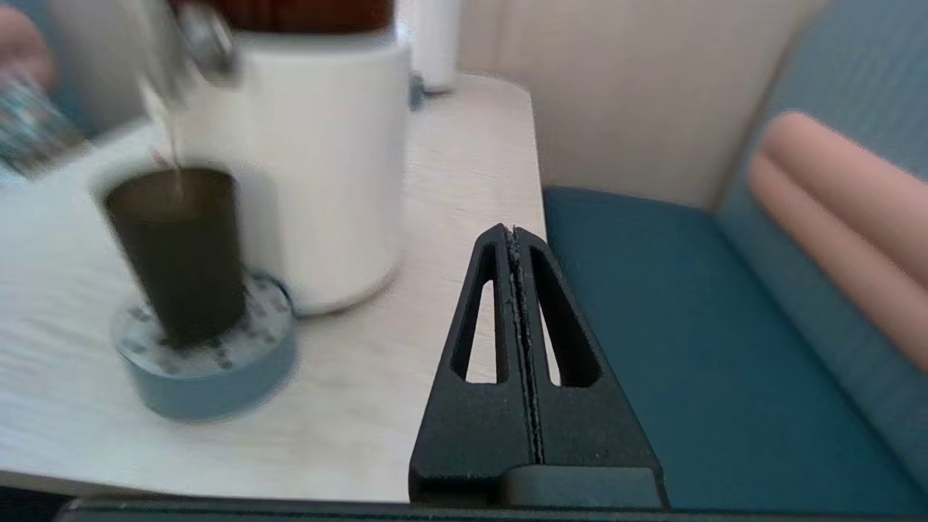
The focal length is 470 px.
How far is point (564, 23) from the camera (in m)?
1.21
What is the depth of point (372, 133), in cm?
36.2
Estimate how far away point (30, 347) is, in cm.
37.5
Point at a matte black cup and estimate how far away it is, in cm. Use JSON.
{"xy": [191, 236], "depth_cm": 28.1}
